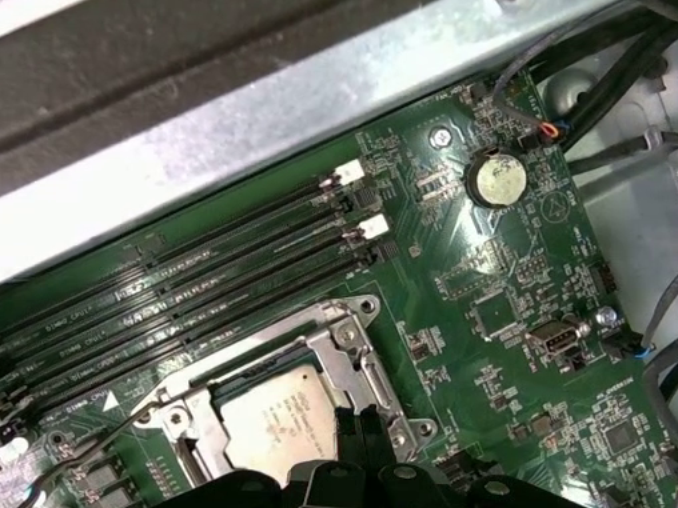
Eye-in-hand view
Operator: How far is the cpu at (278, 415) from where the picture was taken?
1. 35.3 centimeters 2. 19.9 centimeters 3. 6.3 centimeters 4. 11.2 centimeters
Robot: 2
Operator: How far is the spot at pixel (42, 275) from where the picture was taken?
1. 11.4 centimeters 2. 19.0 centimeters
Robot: 2
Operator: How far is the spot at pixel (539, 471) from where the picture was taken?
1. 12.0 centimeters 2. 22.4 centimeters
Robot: 2
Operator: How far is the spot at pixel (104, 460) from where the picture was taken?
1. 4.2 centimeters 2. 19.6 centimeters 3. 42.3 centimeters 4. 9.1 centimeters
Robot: 2
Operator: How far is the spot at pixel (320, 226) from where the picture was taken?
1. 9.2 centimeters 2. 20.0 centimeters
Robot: 2
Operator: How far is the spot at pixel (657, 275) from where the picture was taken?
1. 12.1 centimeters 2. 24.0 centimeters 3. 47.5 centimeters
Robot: 2
